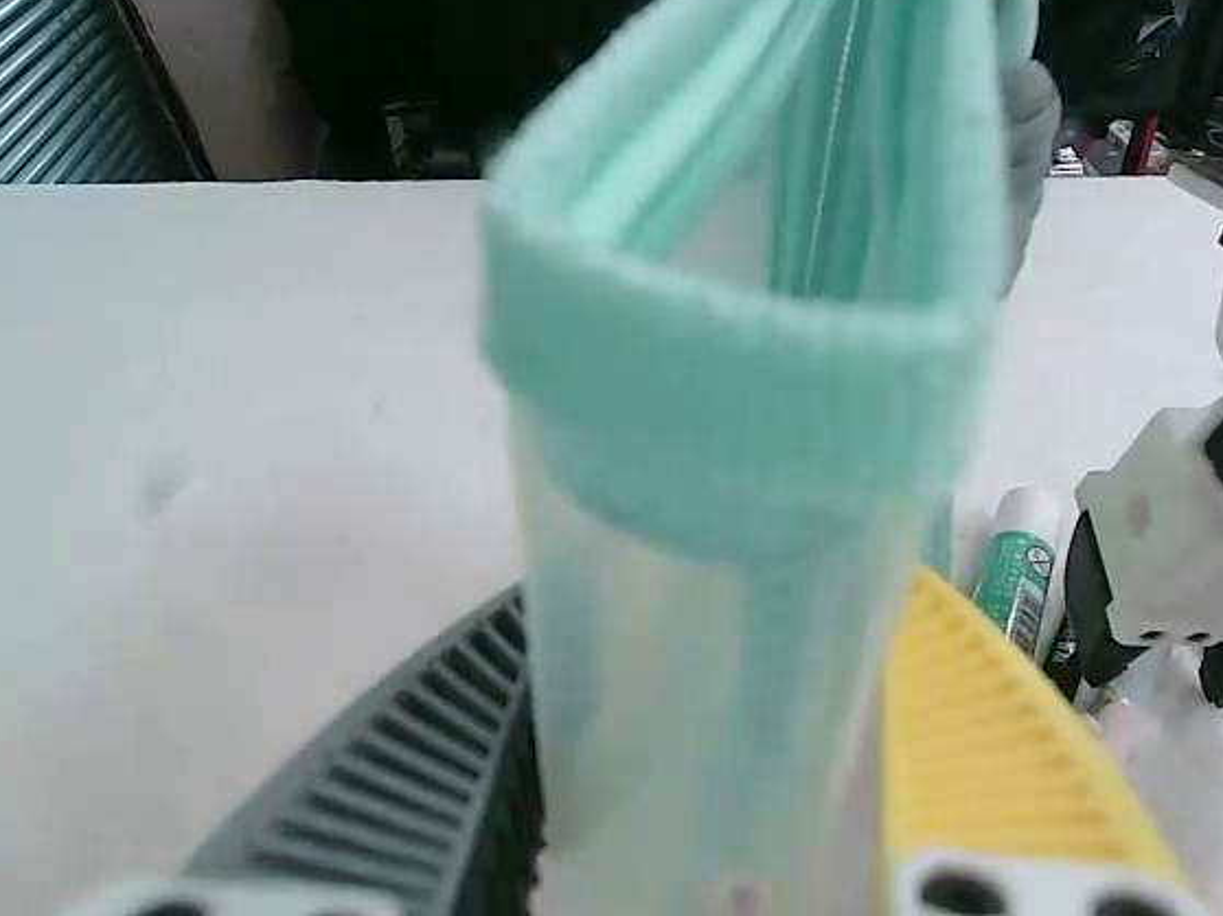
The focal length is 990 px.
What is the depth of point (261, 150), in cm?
118.2
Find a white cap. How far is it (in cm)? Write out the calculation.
Pixel: (1031, 509)
Edges: (999, 505), (1061, 521)
Span in pixels = sqrt((1061 - 999)**2 + (521 - 505)**2) = 64 px
True span ~ 1.9 cm
Depth = focal length * true span / span in pixels = 990 * 1.9 / 64 = 29.4 cm
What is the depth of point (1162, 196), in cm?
47.3
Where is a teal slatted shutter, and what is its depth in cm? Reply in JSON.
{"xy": [58, 95], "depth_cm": 87.5}
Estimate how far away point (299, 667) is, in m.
0.277
